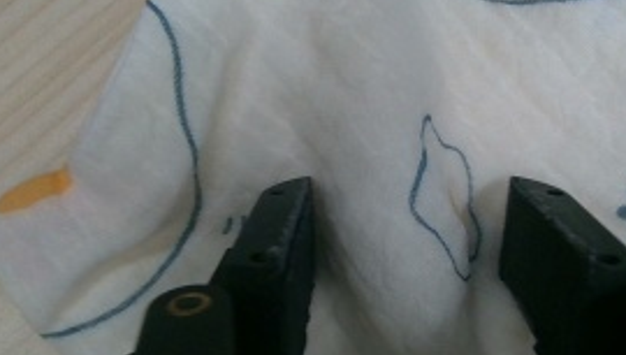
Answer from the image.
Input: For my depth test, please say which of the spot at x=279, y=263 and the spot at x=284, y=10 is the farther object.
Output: The spot at x=284, y=10.
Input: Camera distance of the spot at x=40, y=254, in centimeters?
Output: 12.1 centimetres.
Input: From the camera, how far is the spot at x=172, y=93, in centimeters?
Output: 10.3 centimetres.
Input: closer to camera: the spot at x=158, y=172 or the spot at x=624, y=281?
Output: The spot at x=624, y=281.
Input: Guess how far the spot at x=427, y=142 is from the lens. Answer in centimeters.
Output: 9.7 centimetres.
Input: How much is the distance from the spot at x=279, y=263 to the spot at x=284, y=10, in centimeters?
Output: 5.5 centimetres.
